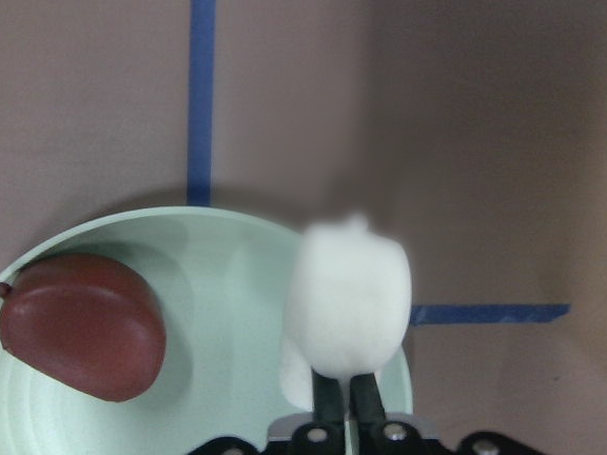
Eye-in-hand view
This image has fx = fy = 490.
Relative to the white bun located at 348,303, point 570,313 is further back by 5.0 inches.
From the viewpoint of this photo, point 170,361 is 9.9 inches away.
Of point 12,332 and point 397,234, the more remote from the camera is point 397,234.
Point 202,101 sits 9.3 inches from the camera.
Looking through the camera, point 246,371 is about 10.1 inches away.
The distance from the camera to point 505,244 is 10.5 inches.
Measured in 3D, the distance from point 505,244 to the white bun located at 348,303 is 6.0 inches.
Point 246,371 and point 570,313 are 7.3 inches apart.
